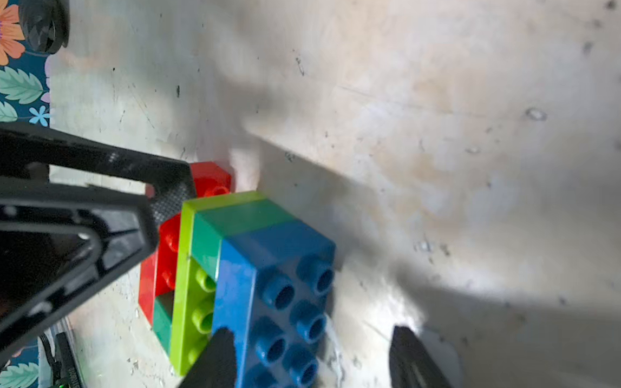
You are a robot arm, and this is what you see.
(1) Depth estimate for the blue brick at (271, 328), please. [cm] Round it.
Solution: 11 cm
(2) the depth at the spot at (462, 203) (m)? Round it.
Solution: 0.09 m
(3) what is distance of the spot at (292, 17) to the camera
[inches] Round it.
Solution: 5 in
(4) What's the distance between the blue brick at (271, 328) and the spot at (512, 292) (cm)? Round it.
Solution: 6 cm
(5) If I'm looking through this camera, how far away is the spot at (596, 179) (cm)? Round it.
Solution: 7 cm
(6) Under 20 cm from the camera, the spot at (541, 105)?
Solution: yes
